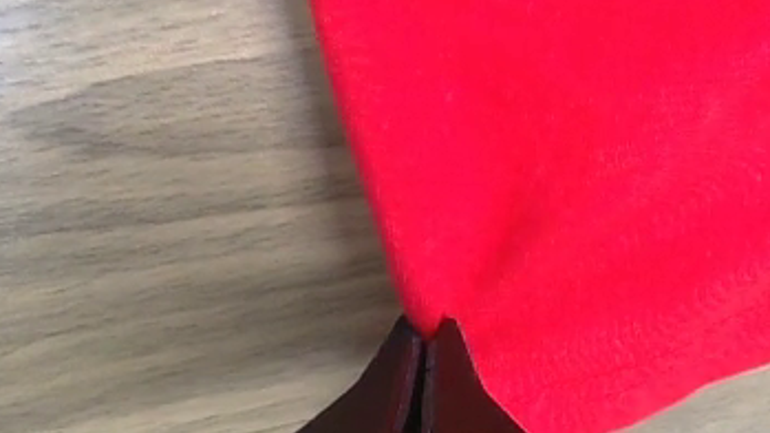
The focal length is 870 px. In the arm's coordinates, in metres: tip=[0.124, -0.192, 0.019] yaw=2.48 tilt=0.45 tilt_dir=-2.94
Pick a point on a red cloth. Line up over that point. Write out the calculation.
Red cloth: pixel (738, 7)
Where the gripper would land: (409, 300)
Offset right in the image ~ 0.053 m
Offset up in the image ~ 0.052 m
Image right, in the arm's axes = (cos(yaw), sin(yaw)) = (cos(2.48), sin(2.48)) = (-0.789, 0.614)
Image up, in the arm's axes = (-sin(yaw), cos(yaw)) = (-0.614, -0.789)
Move = offset right * image right + offset up * image up = 0.053 * (-0.789, 0.614) + 0.052 * (-0.614, -0.789) = (-0.074, -0.008) m
New position = tip + move = (0.124, -0.192) + (-0.074, -0.008) = (0.050, -0.200) m
Distance to move = sqrt((-0.074)**2 + (-0.008)**2) = 0.074 m
Lined up before moving (within 0.02 m)? 0.074 >= 0.02, so no
